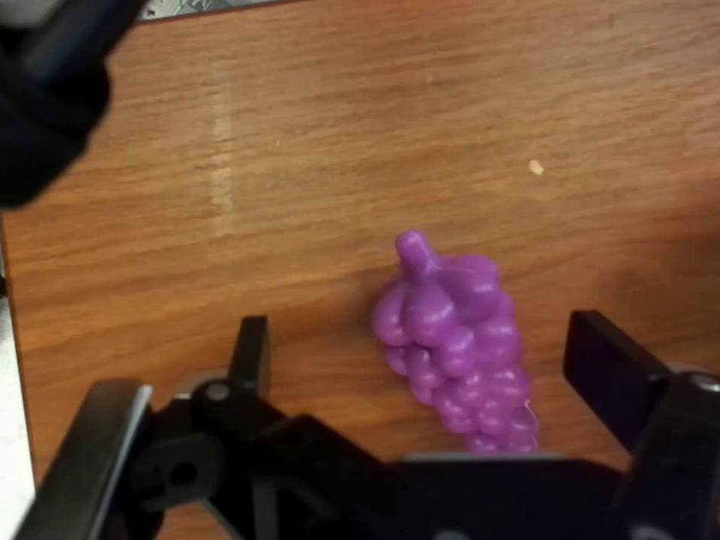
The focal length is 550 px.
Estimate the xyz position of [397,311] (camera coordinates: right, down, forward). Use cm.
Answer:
(1.1, 1.2, 16.1)

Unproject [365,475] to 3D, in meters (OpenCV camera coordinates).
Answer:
(0.001, 0.031, 0.084)

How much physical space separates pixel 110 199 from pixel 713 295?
0.21 m

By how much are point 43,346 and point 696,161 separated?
23.0 cm

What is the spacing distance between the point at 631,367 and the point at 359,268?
0.284 ft

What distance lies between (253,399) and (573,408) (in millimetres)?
124

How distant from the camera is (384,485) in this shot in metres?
0.08

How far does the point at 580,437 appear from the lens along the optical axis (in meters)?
0.19

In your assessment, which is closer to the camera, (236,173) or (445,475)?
(445,475)

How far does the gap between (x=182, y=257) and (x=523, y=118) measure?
12.6 cm

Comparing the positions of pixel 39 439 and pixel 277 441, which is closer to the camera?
pixel 277 441

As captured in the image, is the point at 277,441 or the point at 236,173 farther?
the point at 236,173

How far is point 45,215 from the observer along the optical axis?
18.1cm

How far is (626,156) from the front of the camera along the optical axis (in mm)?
195

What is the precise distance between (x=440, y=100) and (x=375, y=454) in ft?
0.40

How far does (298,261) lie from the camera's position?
18.6 centimetres

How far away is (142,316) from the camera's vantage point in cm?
18.1

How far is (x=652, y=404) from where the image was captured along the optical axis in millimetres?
129

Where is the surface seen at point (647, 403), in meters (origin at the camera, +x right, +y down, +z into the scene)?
(0.066, 0.031, 0.130)

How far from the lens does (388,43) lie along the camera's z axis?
0.19 meters

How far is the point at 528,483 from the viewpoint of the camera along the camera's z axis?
92 mm
